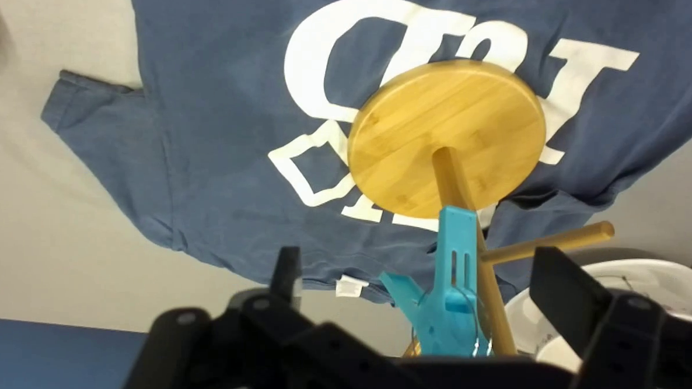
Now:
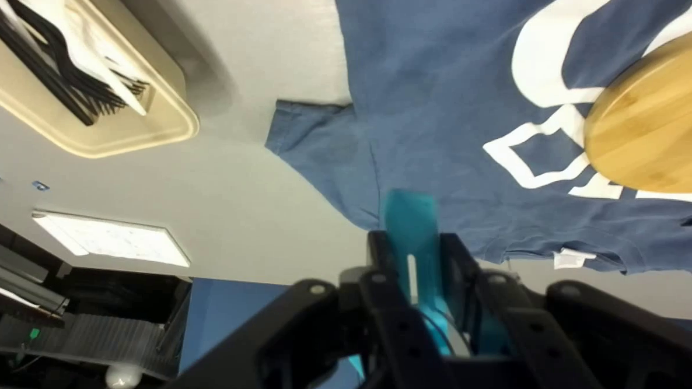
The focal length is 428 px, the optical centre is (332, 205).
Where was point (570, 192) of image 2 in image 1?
[343, 212]
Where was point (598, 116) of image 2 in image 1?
[354, 134]
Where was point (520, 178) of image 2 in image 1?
[302, 194]
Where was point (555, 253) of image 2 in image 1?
[337, 281]
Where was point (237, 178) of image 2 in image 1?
[8, 164]
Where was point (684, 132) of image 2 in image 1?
[414, 156]
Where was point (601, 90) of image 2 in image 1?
[356, 112]
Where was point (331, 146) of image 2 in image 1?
[120, 133]
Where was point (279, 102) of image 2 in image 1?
[63, 72]
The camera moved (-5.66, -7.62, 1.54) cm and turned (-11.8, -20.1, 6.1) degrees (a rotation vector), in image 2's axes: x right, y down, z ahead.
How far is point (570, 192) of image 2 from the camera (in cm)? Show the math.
Match in image 1: (343, 212)
Lens distortion: small
With the camera's turn undone = (343, 212) rotated by (11.8, 20.1, -6.1) degrees = (499, 109)
Disparity in y = 109 − 192 = -83 px
Pixels from centre = 109 − 205 = -96 px
Depth = (focal length × move down − pixels from centre × move ahead) ÷ disparity = (428 × (-7.62) − (-96) × 1.54) ÷ (-83) = (-3261.36 − (-147.84)) ÷ (-83) = -3113.52 ÷ (-83) = 37.5 cm
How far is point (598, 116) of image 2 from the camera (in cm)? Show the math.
Match in image 1: (354, 134)
Lens distortion: small
With the camera's turn undone = (354, 134) rotated by (11.8, 20.1, -6.1) degrees = (506, 16)
Disparity in y = 16 − 116 = -100 px
Pixels from centre = 16 − 205 = -189 px
Depth = (focal length × move down − pixels from centre × move ahead) ÷ disparity = (428 × (-7.62) − (-189) × 1.54) ÷ (-100) = (-3261.36 − (-291.06)) ÷ (-100) = -2970.3 ÷ (-100) = 29.7 cm
